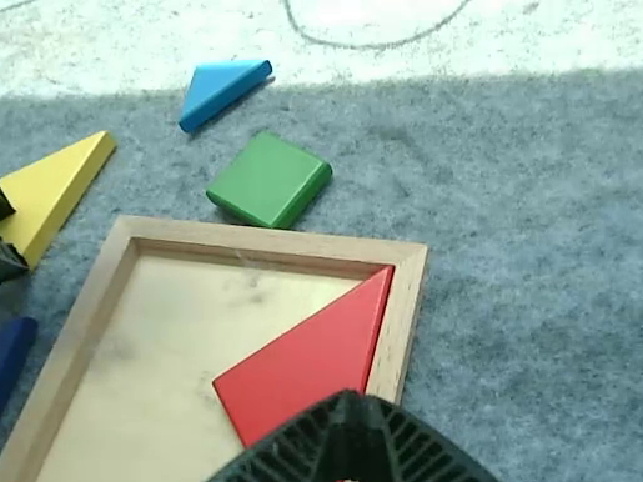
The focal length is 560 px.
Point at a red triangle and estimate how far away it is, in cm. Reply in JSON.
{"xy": [312, 362], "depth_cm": 17.3}
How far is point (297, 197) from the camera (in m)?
0.206
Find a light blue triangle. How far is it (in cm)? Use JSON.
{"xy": [225, 91], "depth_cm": 23.8}
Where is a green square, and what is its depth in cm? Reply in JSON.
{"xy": [272, 179], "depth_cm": 21.1}
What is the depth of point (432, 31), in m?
0.248
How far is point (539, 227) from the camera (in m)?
0.192
